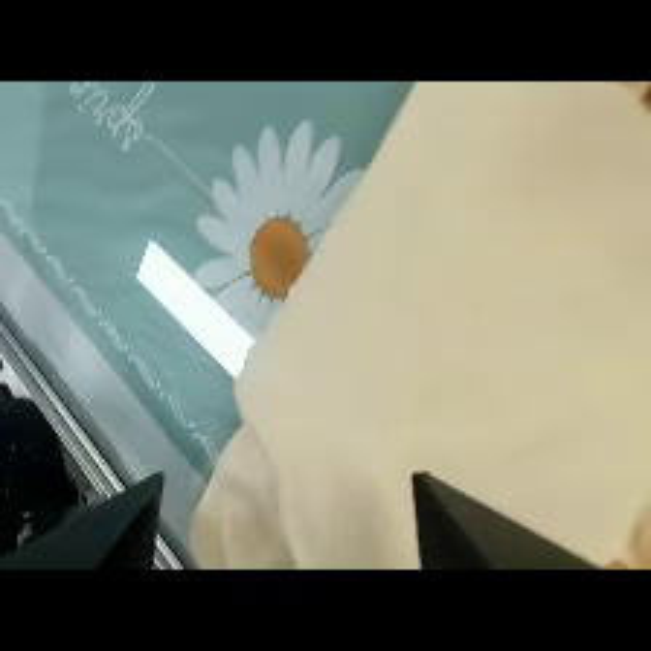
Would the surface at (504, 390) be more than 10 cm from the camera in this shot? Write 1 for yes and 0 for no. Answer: 1
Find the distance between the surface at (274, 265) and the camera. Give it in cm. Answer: That's 33.0 cm.
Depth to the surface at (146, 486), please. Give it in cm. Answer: It's about 18.0 cm away.
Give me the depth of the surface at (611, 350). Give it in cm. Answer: That's 23.9 cm.
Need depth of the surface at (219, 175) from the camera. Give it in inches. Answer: I'd say 13.6 in.
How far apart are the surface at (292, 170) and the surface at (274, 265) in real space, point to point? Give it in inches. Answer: About 1.8 in, straight-line.
